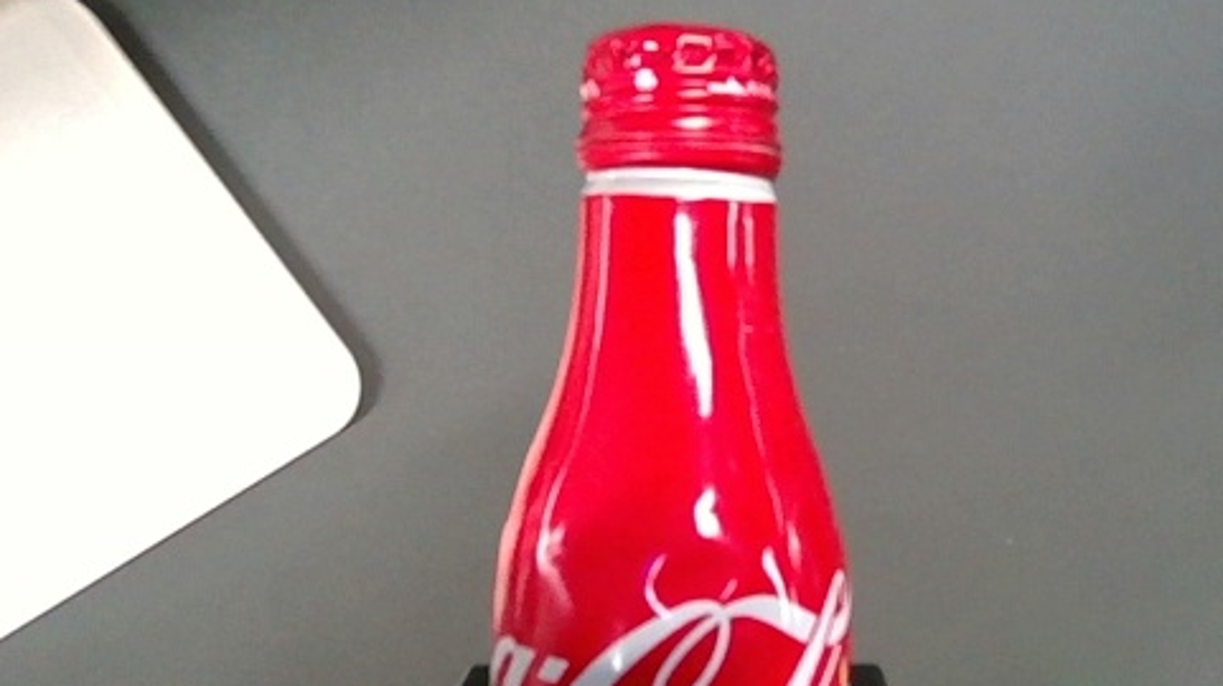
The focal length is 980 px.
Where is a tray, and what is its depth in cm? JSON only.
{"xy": [100, 298], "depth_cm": 51.8}
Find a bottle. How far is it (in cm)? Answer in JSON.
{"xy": [672, 529], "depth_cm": 10.8}
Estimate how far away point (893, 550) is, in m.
0.609
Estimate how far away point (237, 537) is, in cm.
56.4
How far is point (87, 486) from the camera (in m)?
0.545
